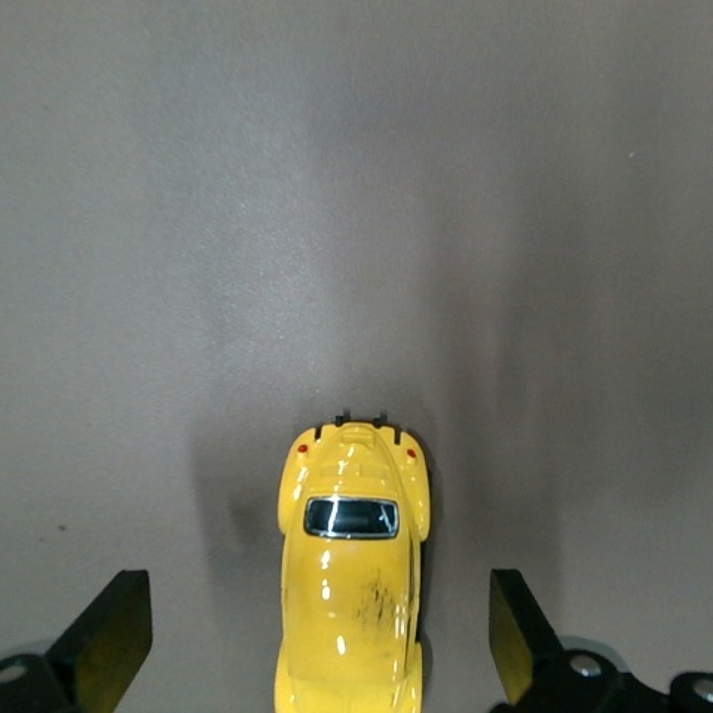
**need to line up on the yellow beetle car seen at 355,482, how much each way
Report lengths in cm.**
Right by 1.0 cm / up by 3.0 cm.

